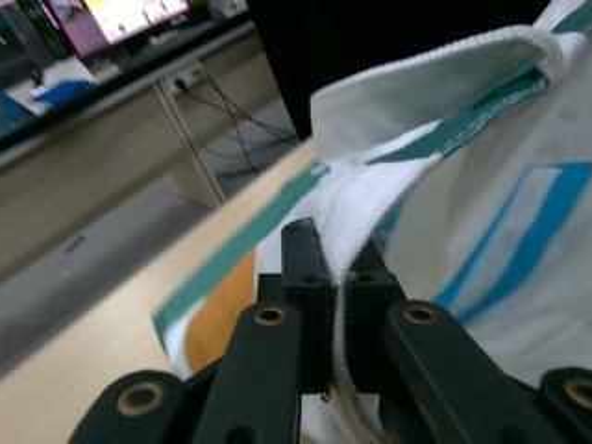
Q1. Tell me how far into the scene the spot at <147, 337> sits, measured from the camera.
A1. 0.43 meters

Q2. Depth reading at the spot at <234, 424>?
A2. 0.05 meters

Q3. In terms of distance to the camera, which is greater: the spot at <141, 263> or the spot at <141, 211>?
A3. The spot at <141, 211>

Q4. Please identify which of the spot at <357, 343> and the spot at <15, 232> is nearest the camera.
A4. The spot at <357, 343>

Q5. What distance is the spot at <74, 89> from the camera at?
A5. 1.38 meters

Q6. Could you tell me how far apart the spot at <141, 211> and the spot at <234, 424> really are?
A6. 2.56 meters

